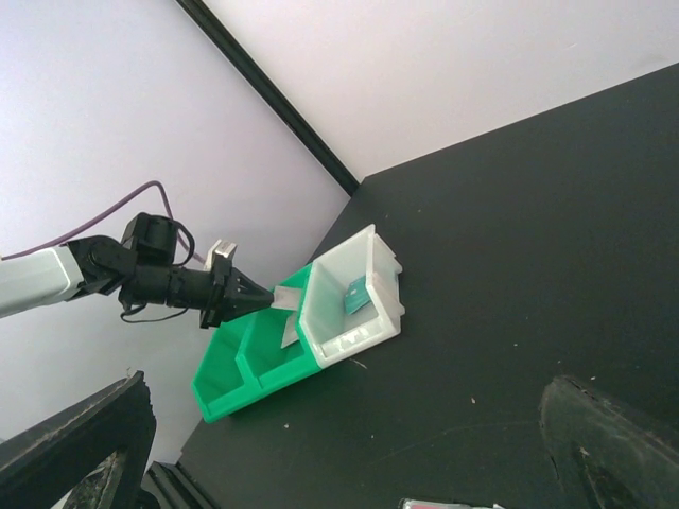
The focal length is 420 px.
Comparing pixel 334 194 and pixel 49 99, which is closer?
pixel 49 99

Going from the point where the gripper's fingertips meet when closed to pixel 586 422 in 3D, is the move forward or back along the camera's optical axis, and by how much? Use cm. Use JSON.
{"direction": "back", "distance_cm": 1.8}

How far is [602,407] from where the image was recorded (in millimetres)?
74

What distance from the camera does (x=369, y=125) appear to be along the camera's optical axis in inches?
35.38

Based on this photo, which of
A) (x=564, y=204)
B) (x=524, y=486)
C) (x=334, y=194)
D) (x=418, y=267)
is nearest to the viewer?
(x=524, y=486)

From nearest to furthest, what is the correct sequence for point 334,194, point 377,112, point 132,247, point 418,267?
1. point 132,247
2. point 418,267
3. point 377,112
4. point 334,194

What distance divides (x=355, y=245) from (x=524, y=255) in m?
0.231

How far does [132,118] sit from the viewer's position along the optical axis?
754mm

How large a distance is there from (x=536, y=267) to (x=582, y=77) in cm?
36.4

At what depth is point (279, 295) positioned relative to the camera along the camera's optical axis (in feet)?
2.095

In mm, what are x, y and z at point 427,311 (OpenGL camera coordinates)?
(114, -69, -518)

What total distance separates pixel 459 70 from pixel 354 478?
64.0cm

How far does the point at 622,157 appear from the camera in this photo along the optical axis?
0.472m

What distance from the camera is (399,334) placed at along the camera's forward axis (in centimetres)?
52.3

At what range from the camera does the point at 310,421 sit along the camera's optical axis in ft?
1.720

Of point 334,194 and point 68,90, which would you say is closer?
point 68,90

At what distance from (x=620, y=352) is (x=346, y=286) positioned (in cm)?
39.1

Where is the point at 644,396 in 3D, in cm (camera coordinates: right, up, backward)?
(22.3, -10.1, -29.5)

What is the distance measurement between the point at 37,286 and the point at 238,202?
0.468 m

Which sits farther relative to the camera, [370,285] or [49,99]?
[49,99]

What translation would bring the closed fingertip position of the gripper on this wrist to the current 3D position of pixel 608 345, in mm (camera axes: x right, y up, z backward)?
(222, -40, -242)

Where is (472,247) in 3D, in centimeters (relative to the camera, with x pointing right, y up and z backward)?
(18.0, 1.1, -54.3)

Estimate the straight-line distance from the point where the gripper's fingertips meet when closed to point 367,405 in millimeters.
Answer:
405

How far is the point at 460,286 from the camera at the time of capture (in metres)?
0.505

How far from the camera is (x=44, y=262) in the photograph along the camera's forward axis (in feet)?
1.471

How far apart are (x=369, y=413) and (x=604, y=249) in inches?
11.66

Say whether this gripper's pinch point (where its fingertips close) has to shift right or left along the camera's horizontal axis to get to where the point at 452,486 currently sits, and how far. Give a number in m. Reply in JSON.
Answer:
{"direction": "right", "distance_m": 0.096}
